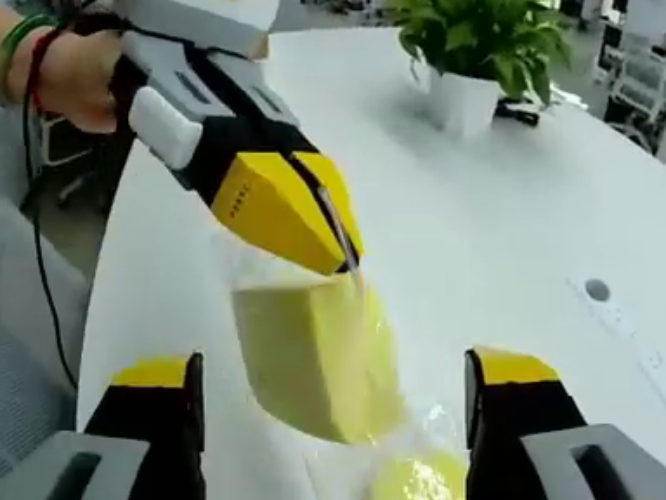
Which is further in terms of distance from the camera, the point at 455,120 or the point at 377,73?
the point at 377,73

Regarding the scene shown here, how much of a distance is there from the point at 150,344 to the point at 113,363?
0.154ft

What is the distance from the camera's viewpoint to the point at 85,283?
1.273 feet

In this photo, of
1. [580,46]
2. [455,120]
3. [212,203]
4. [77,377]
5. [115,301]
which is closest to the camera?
[212,203]

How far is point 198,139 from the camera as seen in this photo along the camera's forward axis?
0.389 ft

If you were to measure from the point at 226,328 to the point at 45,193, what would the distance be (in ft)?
7.478

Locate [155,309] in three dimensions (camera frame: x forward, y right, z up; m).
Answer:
(0.375, -0.198, -0.073)

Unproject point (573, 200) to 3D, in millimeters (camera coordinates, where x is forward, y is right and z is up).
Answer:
(526, 410, 70)

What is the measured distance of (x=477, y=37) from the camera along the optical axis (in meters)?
0.515

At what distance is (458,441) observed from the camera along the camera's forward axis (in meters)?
0.274

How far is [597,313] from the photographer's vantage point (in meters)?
0.358

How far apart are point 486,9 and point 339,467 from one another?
2.220 feet

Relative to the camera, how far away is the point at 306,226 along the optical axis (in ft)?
0.386

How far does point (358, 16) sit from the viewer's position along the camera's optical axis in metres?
4.737

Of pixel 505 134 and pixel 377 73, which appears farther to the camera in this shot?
pixel 377 73

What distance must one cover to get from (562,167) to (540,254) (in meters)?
0.293

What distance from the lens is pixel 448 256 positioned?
441 millimetres

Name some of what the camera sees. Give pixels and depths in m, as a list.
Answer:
- bagged yellow block [314,349]: 0.132 m
- pale yellow disc [415,493]: 0.214 m
